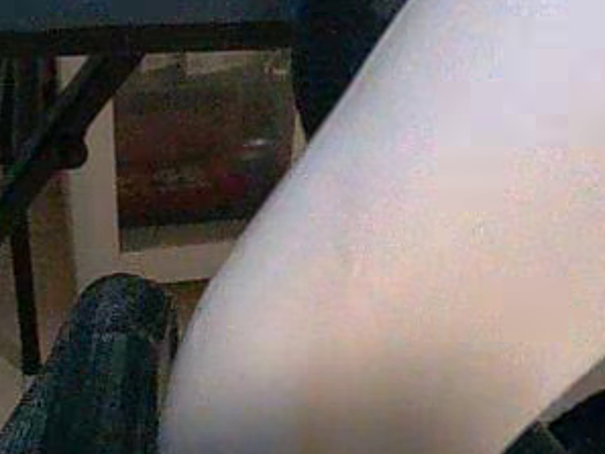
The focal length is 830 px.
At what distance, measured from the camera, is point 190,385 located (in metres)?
0.07

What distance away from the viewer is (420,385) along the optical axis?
0.195 feet

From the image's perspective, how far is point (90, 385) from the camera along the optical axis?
65 millimetres

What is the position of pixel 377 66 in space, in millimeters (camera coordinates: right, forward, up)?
(5, 65, 12)

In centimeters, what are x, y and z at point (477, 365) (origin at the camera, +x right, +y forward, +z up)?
(1.2, 6.0, -1.0)

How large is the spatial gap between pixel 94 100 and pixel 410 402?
0.67 metres

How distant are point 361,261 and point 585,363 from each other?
0.69 inches

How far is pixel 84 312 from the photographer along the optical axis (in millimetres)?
77

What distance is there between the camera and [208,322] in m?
0.07

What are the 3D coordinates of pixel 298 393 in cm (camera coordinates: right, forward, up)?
(0.0, 6.0, -1.2)

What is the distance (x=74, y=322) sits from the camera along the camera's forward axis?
76 millimetres

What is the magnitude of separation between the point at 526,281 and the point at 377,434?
15 millimetres

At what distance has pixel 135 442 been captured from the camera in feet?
0.20

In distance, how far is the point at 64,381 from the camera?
0.217ft

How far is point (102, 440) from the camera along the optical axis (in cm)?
6.0
